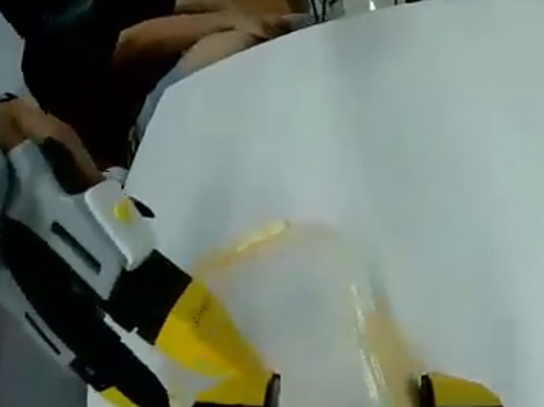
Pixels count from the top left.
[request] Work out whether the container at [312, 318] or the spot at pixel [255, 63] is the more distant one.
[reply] the spot at pixel [255, 63]
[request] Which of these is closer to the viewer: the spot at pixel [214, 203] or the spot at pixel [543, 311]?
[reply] the spot at pixel [543, 311]
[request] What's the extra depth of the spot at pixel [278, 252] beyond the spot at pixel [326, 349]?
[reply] 5.4 cm
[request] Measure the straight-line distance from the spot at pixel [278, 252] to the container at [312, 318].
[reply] 5.9 cm
